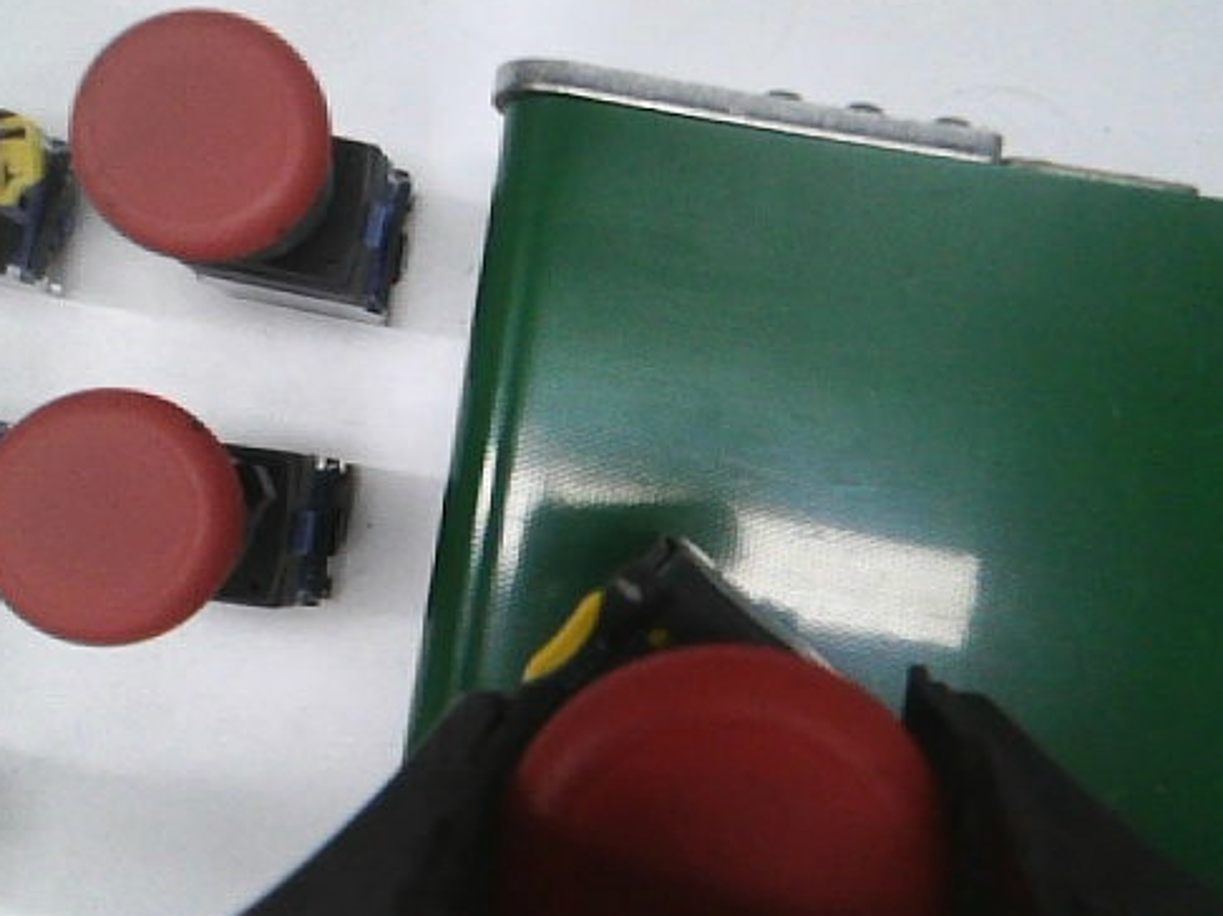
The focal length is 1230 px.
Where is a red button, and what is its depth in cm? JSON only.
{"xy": [725, 876], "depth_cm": 10.0}
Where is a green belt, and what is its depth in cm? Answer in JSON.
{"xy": [1038, 502], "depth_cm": 19.4}
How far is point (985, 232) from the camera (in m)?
0.195
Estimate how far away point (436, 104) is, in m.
0.262
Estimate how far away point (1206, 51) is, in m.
0.272
